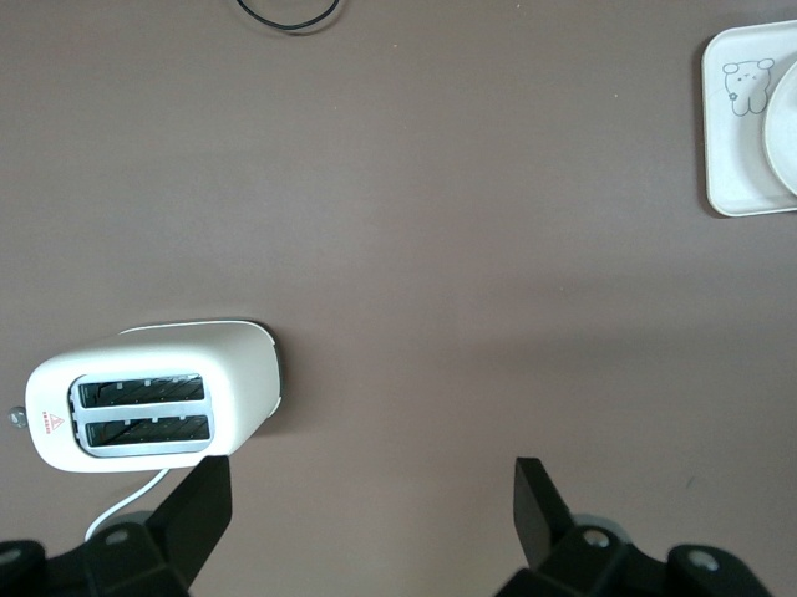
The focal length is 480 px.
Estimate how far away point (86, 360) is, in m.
0.469
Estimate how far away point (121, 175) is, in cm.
60.9
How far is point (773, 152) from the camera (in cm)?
58.4
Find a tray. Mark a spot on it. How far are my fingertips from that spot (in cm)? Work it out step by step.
Where the fingertips would meet: at (372, 486), depth: about 16.4 cm
Tray: at (734, 149), depth: about 58.6 cm
Ahead = object depth - fingertip depth = 58.6 - 16.4 = 42.2 cm
Right of the fingertips: about 41.7 cm
Down from the fingertips: about -25.1 cm
Straight-line distance = sqrt(ahead^2 + right^2 + down^2) = sqrt(42.2^2 + 41.7^2 + (-25.1)^2) = 64.4 cm
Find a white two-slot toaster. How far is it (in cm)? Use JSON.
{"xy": [156, 398], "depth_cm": 51.1}
